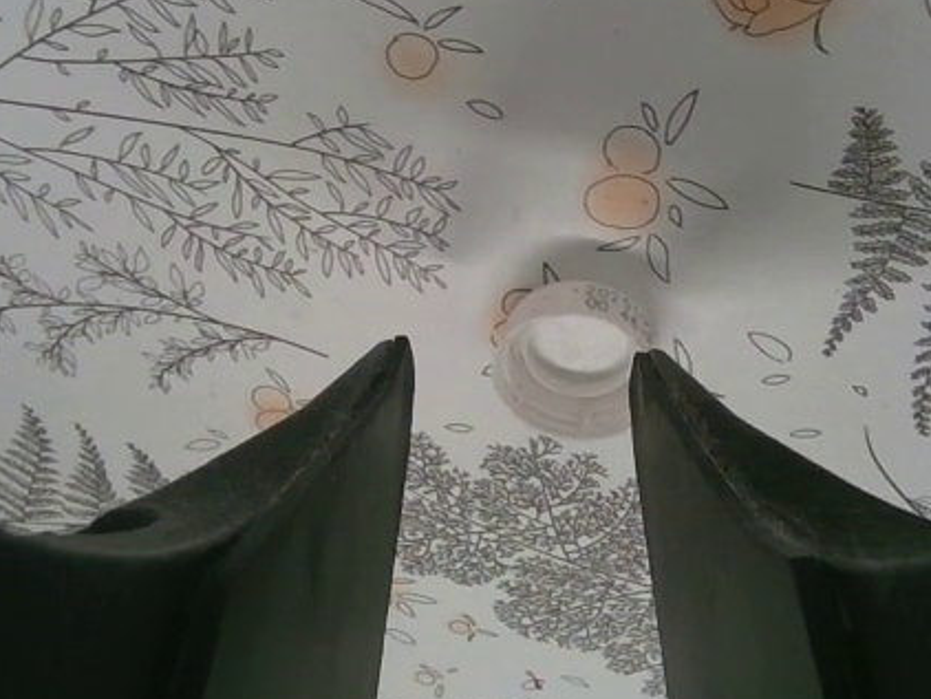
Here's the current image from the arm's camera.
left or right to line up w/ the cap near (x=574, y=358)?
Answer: right
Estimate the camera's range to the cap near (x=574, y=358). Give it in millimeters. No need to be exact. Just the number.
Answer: 167
